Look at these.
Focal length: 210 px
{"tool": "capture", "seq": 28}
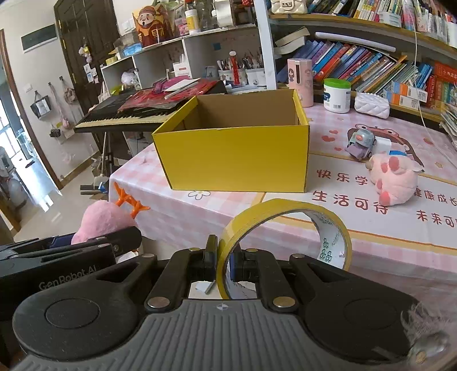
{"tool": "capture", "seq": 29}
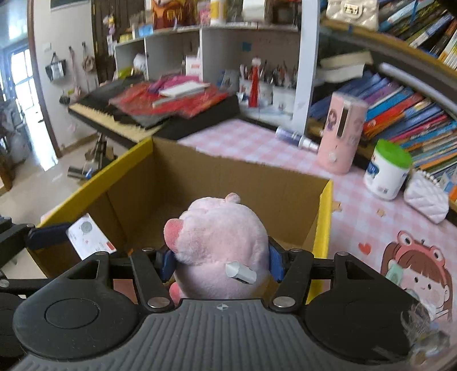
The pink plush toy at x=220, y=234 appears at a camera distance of one hundred ten millimetres.
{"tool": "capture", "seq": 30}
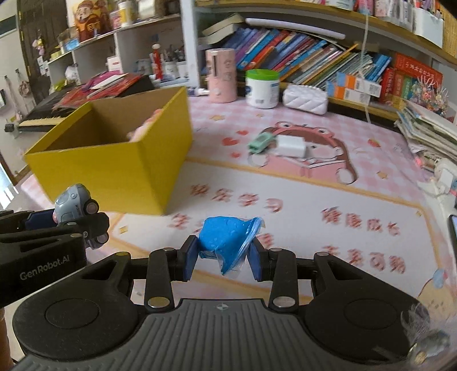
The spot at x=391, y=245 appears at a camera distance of two hundred twenty-three millimetres.
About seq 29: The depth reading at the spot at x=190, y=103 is five hundred sixty-nine millimetres.
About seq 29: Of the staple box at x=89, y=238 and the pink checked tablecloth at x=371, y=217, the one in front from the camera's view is the staple box.
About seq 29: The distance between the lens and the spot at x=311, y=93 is four hundred forty-eight millimetres.
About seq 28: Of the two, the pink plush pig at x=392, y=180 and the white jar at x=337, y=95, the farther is the white jar.
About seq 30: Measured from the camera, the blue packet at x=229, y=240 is one hundred twenty-eight millimetres away.
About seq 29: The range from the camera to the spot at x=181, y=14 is six hundred twenty-eight millimetres.
